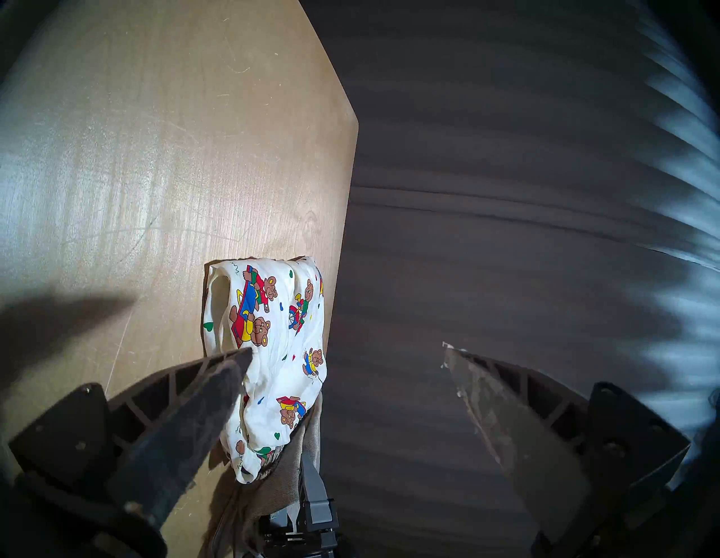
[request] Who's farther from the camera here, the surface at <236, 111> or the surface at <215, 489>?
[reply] The surface at <215, 489>.
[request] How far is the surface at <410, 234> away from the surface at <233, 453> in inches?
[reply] 37.1 in.
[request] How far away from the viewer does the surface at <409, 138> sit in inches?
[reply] 40.9 in.
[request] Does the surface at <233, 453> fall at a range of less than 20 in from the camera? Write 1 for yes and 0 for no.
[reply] 1
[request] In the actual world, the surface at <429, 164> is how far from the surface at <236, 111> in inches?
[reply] 36.6 in.
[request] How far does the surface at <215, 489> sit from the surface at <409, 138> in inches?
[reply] 45.9 in.
